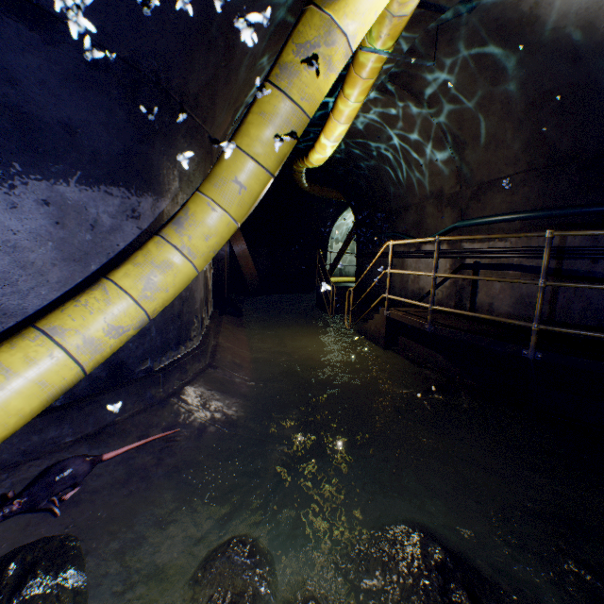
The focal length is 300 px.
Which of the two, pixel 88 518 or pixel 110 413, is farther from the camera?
pixel 110 413

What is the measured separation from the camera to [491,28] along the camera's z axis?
11.8ft

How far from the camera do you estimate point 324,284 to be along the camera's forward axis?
98 centimetres

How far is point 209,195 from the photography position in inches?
86.7

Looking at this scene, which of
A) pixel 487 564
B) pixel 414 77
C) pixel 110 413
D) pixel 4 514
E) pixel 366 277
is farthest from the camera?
pixel 366 277

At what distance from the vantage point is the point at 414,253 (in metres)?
7.01

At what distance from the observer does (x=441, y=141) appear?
5.44 meters

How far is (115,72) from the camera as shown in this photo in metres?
2.20

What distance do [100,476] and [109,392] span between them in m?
0.62

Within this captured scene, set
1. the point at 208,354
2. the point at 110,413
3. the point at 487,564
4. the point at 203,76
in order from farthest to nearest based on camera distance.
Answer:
the point at 208,354
the point at 203,76
the point at 110,413
the point at 487,564

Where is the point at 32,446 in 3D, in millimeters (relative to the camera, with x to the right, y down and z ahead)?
(-1775, 954, 1989)

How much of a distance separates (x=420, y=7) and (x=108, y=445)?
5353 mm

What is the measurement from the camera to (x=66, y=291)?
214cm

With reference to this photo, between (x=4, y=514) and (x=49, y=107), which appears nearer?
(x=4, y=514)

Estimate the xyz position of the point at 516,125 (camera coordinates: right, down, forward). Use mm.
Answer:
(2983, -2458, 4195)

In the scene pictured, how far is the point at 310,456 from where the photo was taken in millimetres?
2852

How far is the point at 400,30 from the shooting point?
342 cm

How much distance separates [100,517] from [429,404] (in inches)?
131

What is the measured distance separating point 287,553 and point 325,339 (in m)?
5.35

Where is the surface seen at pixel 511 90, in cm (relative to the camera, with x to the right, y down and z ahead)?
(277, -281, 401)

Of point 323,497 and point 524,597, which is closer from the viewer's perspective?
point 524,597

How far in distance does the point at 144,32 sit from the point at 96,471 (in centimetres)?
319

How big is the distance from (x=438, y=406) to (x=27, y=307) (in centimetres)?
402
